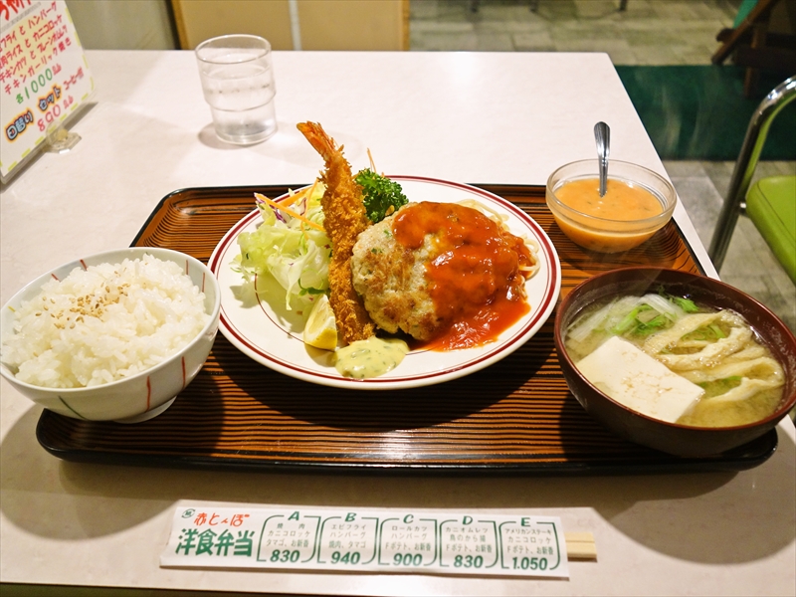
The z-distance from the camera to the spot at pixel (249, 238) is 21.8 inches.
In this photo, of the chopstick wrapper and the glass bowl of sauce near (612, 210), the one closer to the camera is the chopstick wrapper.
Seen from the camera, the fried shrimp lies at a depth of 21.3 inches.
